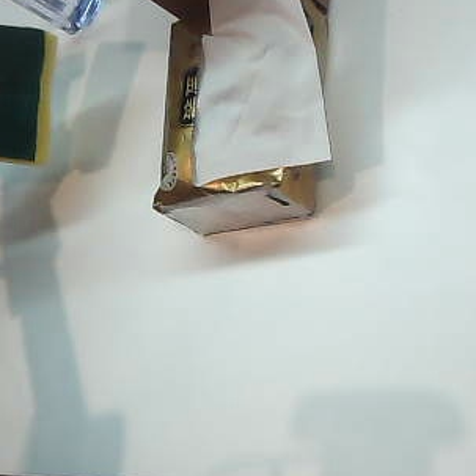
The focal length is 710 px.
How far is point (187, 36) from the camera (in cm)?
47.3
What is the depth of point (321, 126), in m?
0.42
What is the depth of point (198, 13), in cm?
47.4
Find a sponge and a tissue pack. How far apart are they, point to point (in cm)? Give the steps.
Sponge: at (10, 57), depth ~ 55.3 cm
Tissue pack: at (244, 200), depth ~ 44.4 cm
Gap in the image plane ~ 22.2 cm
Depth gap = 55.3 - 44.4 = 10.9 cm
Distance = sqrt(gap in the image plane**2 + depth gap**2) = sqrt(22.2**2 + 10.9**2) = 24.7 cm
